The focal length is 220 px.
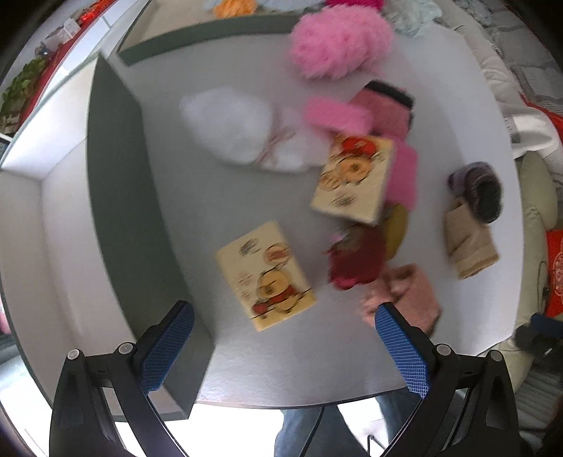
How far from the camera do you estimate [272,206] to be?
16.7 cm

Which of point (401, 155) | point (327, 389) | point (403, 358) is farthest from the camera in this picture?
point (327, 389)

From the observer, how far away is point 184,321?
86mm

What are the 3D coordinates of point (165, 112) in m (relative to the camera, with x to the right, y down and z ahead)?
(-0.112, -0.122, 0.158)

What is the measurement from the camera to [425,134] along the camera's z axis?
17.8 cm

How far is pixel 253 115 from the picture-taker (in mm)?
130

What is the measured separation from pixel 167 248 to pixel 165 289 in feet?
0.12

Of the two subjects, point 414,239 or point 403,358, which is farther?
point 414,239

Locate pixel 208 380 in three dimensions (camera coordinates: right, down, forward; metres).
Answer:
(-0.070, 0.132, 0.165)

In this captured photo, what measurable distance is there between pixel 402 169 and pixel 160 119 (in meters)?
0.22

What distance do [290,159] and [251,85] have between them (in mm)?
88

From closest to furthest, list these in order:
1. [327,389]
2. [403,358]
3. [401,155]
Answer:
[403,358]
[401,155]
[327,389]

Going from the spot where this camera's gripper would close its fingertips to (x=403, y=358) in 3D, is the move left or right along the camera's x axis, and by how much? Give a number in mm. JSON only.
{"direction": "right", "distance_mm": 47}

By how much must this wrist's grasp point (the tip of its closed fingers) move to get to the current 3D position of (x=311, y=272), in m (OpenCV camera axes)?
(0.023, -0.009, 0.040)

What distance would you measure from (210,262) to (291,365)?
0.12 meters

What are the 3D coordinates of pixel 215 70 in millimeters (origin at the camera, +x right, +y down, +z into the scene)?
(-68, -170, 161)

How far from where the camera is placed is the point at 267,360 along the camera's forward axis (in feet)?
0.56

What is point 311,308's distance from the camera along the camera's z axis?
0.562ft

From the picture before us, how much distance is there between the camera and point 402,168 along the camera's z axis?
150 millimetres

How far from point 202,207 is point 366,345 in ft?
0.63

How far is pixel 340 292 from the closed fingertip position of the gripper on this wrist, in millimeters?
65

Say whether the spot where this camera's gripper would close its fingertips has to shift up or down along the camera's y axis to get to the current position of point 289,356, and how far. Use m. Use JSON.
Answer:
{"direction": "down", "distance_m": 0.068}

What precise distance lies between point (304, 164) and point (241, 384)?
0.20 metres

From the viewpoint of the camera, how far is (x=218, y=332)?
165mm

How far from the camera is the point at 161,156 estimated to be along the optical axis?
0.16m

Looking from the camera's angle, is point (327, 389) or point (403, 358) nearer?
point (403, 358)

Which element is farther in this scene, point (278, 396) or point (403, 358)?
point (278, 396)
